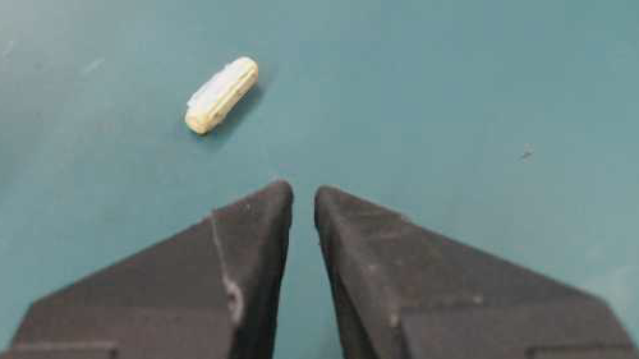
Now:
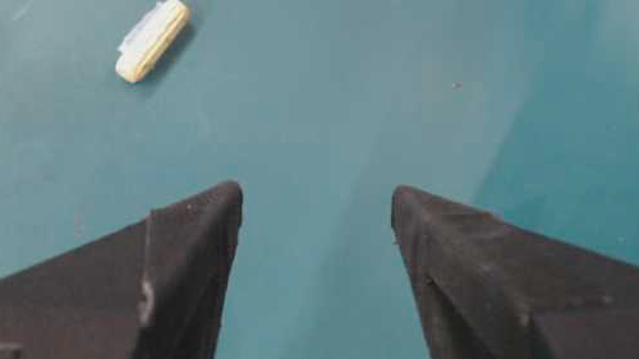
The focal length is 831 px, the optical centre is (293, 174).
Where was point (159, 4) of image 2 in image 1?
[230, 62]
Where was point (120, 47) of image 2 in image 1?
[189, 102]
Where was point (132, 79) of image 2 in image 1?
[201, 129]
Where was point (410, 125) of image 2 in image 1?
[489, 185]
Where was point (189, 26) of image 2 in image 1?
[258, 86]
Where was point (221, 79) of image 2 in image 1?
[291, 135]
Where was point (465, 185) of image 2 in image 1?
[553, 246]
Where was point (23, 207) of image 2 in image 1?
[82, 248]
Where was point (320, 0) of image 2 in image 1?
[388, 68]
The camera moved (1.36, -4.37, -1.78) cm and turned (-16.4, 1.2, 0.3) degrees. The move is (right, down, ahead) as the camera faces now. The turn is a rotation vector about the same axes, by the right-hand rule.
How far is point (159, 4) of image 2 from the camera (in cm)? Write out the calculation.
Match in image 1: (230, 62)
Lens distortion: small
Corrected for the turn = (230, 62) rotated by (16.4, -1.2, -0.3) degrees = (205, -197)
Shift in y = -197 - 4 = -201 px
Pixels from centre = -197 - 174 = -371 px
Depth = (focal length * move down - pixels from centre * move ahead) / shift = (831 * (-4.37) - (-371) * (-1.78)) / (-201) = (-3631.47 - 660.38) / (-201) = -4291.85 / (-201) = 21.4 cm
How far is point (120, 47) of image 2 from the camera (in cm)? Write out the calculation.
Match in image 1: (189, 102)
Lens distortion: small
Corrected for the turn = (189, 102) rotated by (16.4, -1.2, -0.3) degrees = (162, -151)
Shift in y = -151 - 47 = -198 px
Pixels from centre = -151 - 174 = -325 px
Depth = (focal length * move down - pixels from centre * move ahead) / shift = (831 * (-4.37) - (-325) * (-1.78)) / (-198) = (-3631.47 - 578.5) / (-198) = -4209.97 / (-198) = 21.3 cm
